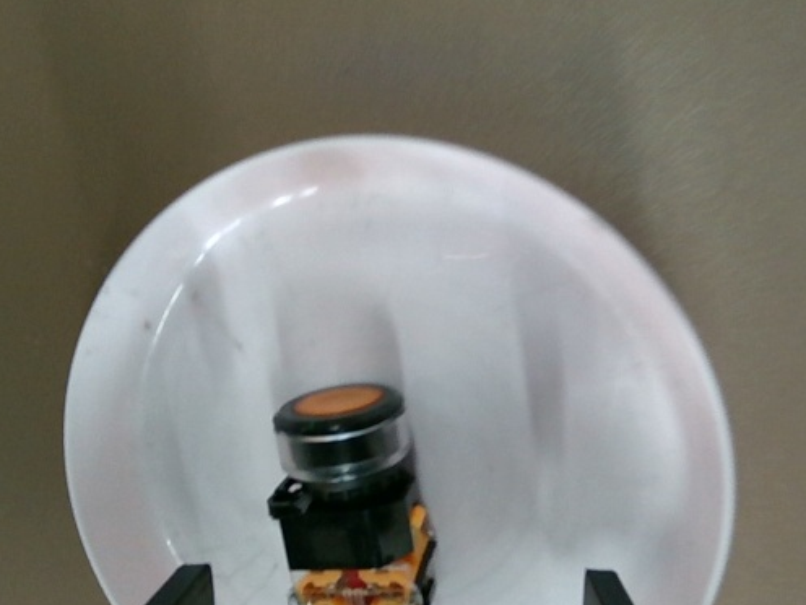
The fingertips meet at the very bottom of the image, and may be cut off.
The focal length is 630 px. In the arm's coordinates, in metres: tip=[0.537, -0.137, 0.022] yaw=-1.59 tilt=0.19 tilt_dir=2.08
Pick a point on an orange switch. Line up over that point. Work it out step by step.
Orange switch: pixel (342, 517)
Where the gripper would land: (405, 581)
Gap right in the image ≈ -0.015 m
Gap up in the image ≈ 0.019 m
Image right, in the arm's axes = (cos(yaw), sin(yaw)) = (cos(-1.59), sin(-1.59)) = (-0.019, -1.000)
Image up, in the arm's axes = (-sin(yaw), cos(yaw)) = (1.000, -0.019)
Move = gap right × image right + gap up × image up = -0.015 × (-0.019, -1.000) + 0.019 × (1.000, -0.019) = (0.019, 0.015) m
New position = tip + move = (0.537, -0.137) + (0.019, 0.015) = (0.556, -0.122) m
Length of the move = √(0.019² + 0.015²) = 0.024 m
Already lined up (within 0.02 m)? 0.024 ≥ 0.02, so no
